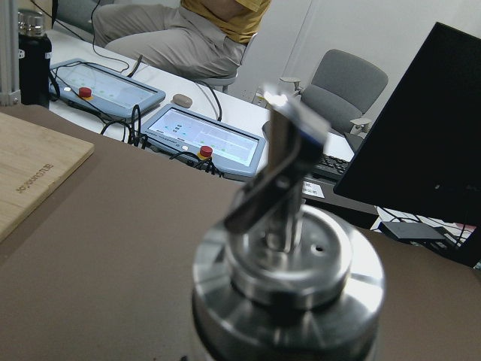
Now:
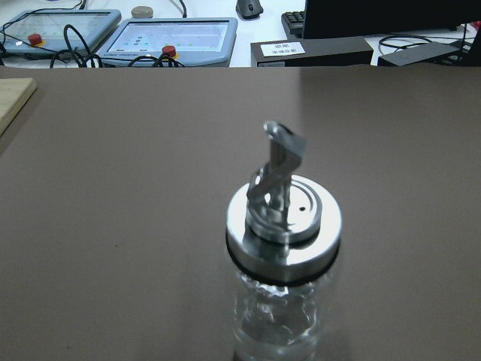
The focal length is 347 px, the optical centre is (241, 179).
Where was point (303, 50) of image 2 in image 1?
[322, 195]
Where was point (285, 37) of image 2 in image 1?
hidden
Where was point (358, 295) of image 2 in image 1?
out of view
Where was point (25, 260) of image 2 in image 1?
[60, 348]
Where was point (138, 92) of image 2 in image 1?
[186, 191]
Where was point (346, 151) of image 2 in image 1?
hidden
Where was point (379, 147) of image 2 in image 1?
[389, 321]
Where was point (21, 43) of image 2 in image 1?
[69, 89]
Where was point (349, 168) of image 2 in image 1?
hidden
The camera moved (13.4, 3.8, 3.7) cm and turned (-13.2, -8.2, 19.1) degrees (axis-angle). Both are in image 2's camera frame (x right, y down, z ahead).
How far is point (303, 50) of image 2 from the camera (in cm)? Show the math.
Match in image 1: (322, 195)
Lens distortion: small
Corrected for the turn = (322, 195) rotated by (13.2, 8.2, -19.1) degrees = (366, 76)
Shift in x = 366 − 303 = 63 px
Pixels from centre = 366 − 241 = 125 px
Depth = (focal length × move right − pixels from centre × move ahead) / shift = (347 × 13.4 − 125 × 3.7) / 63 = (4649.8 − 462.5) / 63 = 4187.3 / 63 = 66.5 cm
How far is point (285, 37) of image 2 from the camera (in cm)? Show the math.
Match in image 1: hidden, so can't triangulate
Depth ≈ 84.9 cm
